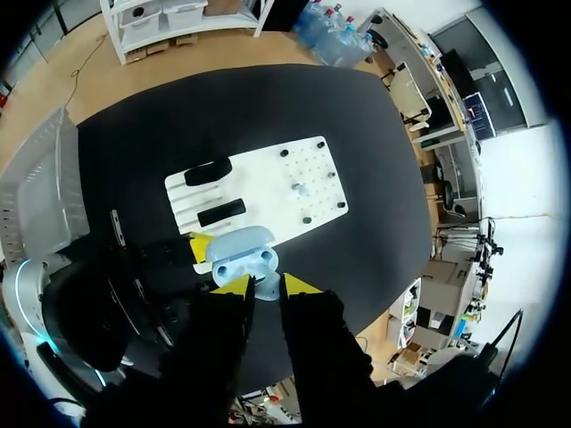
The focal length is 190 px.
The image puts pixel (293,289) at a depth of 9.0 cm.
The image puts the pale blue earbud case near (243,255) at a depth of 11.4 cm.
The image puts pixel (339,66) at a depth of 127.1 cm.
